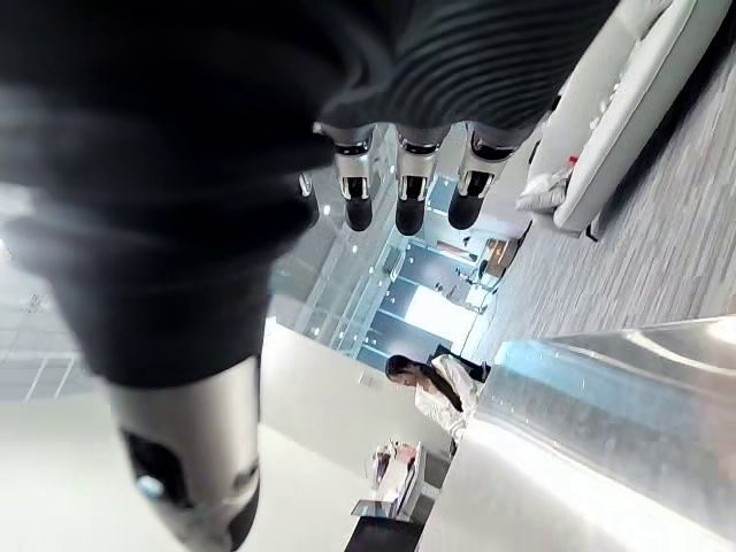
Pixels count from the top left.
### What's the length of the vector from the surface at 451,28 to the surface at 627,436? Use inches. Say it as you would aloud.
Eleven inches

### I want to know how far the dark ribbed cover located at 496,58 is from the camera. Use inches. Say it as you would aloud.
Three inches

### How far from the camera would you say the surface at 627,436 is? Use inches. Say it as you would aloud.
Nine inches

